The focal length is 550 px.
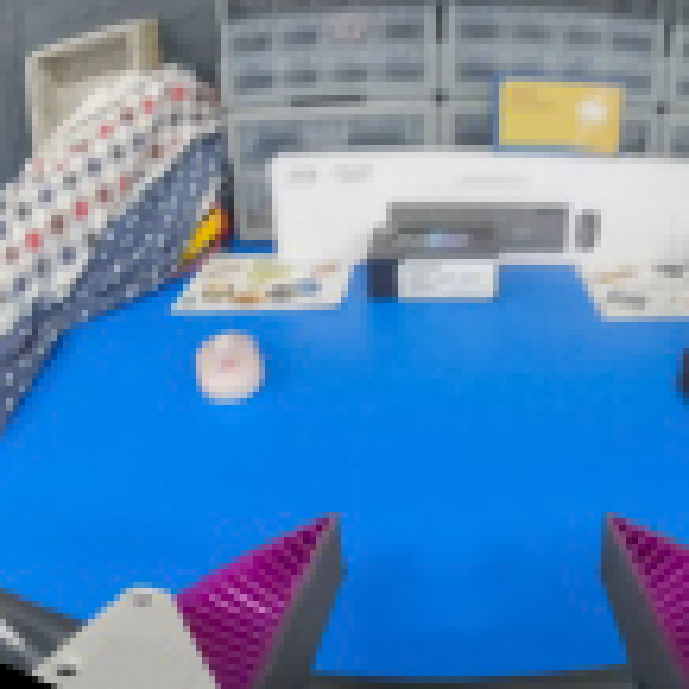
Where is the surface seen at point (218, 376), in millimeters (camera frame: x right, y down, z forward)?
(-114, 28, 484)

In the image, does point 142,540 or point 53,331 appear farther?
point 53,331

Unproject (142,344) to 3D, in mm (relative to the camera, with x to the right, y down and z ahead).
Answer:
(-229, 3, 593)

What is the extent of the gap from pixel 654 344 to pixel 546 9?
41.9 cm

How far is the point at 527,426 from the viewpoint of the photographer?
1.379 ft

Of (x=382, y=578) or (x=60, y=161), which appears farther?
(x=60, y=161)

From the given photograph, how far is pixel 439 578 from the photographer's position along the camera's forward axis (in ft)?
1.04

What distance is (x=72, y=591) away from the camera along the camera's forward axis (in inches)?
12.69

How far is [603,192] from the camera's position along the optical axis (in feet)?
1.95

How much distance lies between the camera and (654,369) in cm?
45.7

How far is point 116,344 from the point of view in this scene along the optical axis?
23.47 inches

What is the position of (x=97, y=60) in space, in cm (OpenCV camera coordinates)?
(-45.7, -47.0, 79.6)

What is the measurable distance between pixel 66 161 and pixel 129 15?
37.2 cm

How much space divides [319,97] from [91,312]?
398 mm

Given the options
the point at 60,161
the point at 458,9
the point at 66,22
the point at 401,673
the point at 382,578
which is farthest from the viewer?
the point at 66,22

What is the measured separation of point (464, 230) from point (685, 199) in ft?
0.94

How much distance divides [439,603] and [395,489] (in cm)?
10.0

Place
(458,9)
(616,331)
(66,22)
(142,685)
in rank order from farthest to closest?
1. (66,22)
2. (458,9)
3. (616,331)
4. (142,685)

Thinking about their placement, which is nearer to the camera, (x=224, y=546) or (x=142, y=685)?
(x=142, y=685)

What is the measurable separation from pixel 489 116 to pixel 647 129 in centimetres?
21.2

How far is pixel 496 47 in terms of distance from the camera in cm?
58.7

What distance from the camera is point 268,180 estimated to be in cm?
73.4

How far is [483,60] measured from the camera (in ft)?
1.96
